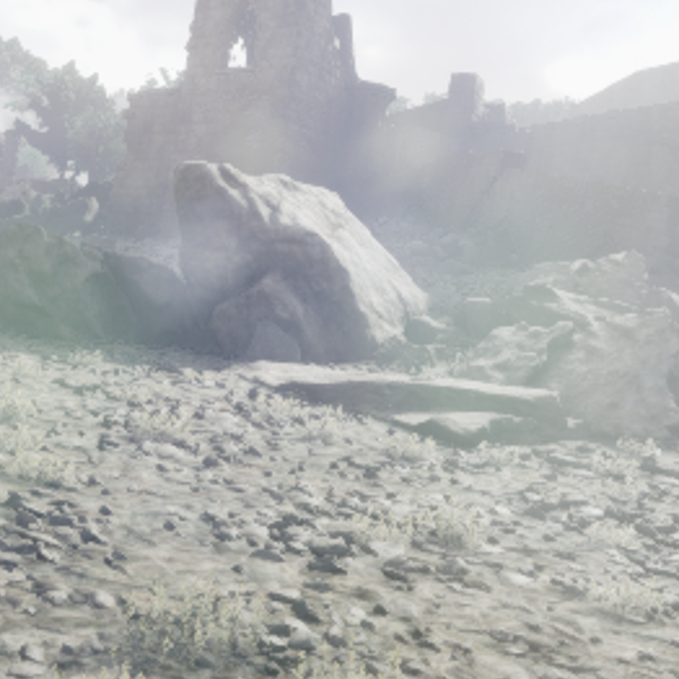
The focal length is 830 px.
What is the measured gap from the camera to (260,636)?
3.22 metres

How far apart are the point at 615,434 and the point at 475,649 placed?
6.79 meters

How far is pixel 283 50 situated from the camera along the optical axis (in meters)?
30.7

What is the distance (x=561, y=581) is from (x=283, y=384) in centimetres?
664

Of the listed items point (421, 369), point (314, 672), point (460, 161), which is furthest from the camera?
point (460, 161)

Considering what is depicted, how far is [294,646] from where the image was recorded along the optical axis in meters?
3.26

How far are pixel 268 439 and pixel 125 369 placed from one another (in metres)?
4.00

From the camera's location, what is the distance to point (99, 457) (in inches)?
238

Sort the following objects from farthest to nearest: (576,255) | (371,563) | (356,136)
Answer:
(356,136) → (576,255) → (371,563)

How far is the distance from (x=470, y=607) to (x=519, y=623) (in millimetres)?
229

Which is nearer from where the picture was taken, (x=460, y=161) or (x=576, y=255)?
(x=576, y=255)

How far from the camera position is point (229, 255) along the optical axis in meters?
14.2

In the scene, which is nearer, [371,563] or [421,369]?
[371,563]

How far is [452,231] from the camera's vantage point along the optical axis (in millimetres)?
25079

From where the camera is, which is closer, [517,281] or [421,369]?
[421,369]

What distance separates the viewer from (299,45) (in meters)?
30.5

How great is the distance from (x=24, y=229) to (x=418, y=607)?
10.9 meters

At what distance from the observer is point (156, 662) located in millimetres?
2955

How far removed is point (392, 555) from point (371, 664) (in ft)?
4.99

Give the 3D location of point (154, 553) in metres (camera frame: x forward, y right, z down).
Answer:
(4.13, -0.88, 0.96)

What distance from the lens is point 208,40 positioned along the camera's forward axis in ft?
108

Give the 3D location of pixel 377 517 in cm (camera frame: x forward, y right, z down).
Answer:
(553, 23, 106)

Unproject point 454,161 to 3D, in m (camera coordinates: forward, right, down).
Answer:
(26.20, 3.70, -5.83)
